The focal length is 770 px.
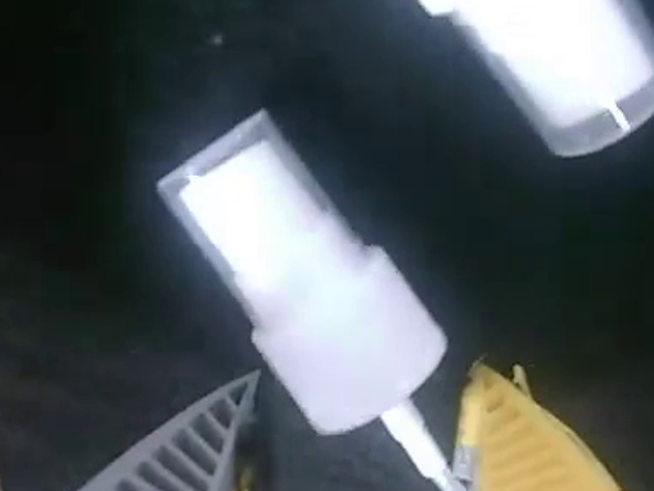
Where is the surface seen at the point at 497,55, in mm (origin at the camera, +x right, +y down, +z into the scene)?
(23, -25, 103)

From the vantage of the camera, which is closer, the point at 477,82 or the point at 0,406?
the point at 477,82

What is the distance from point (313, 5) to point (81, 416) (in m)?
0.083

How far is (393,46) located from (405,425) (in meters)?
0.061

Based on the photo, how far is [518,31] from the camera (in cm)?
9.9

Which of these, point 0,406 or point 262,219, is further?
point 0,406

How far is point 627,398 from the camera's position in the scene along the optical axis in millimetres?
127

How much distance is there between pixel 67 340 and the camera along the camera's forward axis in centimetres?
13.6

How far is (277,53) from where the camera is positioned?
11.7 cm

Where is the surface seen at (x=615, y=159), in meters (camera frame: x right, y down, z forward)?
(0.043, -0.013, 0.115)

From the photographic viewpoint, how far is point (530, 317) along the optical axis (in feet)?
0.409

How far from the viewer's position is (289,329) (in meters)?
0.113

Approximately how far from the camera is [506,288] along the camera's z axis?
0.123 metres

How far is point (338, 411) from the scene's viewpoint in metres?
0.116

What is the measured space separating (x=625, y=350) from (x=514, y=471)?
0.034 metres

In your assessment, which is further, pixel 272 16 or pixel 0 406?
pixel 0 406

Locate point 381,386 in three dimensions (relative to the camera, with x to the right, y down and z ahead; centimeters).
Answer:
(0.8, 2.1, 11.4)

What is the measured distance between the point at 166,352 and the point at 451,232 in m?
0.053

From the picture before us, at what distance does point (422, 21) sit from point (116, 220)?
0.189ft

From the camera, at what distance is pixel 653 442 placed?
0.422 ft

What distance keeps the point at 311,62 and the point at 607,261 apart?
0.055m
